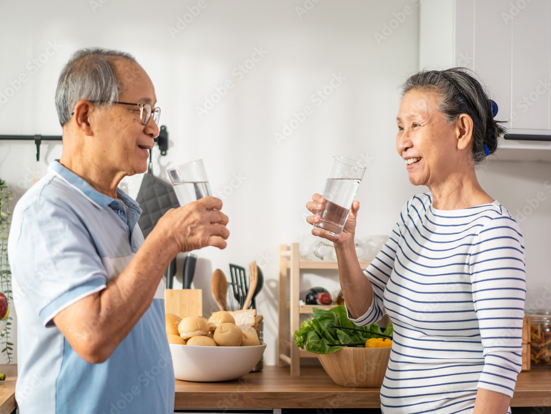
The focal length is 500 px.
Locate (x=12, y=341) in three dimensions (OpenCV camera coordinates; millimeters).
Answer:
(-1027, 522, 1940)

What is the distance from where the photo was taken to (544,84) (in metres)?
1.91

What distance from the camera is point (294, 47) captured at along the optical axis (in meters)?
2.13

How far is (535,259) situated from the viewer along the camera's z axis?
2.21 m

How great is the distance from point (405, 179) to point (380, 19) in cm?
70

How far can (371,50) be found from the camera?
2.17 meters

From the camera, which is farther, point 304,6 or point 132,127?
point 304,6

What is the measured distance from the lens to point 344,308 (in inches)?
71.9

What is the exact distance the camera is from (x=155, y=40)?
2060 millimetres

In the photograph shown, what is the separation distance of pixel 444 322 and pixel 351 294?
0.28 meters

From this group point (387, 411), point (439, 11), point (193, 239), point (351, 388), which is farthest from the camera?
point (439, 11)

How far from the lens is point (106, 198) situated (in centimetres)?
97

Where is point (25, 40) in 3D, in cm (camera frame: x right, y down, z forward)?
(-100, -67, 199)

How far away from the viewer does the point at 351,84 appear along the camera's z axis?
2156 mm

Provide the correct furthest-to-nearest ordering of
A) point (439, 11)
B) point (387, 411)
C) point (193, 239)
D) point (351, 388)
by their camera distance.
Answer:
1. point (439, 11)
2. point (351, 388)
3. point (387, 411)
4. point (193, 239)

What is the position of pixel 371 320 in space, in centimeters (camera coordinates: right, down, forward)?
(26, 31, 138)

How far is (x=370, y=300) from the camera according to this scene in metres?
1.37

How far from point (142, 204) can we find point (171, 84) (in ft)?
1.70

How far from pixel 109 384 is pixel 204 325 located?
0.81 metres

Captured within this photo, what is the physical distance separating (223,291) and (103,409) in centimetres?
109

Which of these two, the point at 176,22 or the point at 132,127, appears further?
the point at 176,22

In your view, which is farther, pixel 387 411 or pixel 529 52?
pixel 529 52

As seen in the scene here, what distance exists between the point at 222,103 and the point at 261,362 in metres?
1.06
